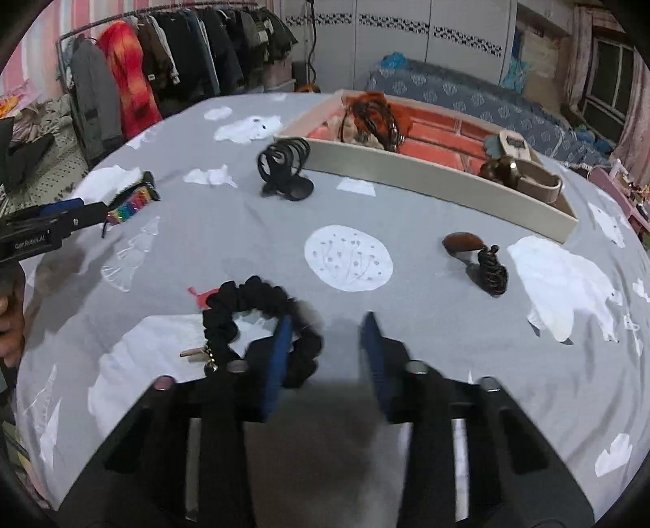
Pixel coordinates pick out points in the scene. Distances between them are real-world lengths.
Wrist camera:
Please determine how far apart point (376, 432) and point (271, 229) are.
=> Approx. 15.0 centimeters.
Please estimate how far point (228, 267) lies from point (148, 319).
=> Approx. 6.8 centimeters.
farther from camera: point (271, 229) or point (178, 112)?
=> Point (178, 112).
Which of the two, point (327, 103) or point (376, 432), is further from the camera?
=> Point (327, 103).
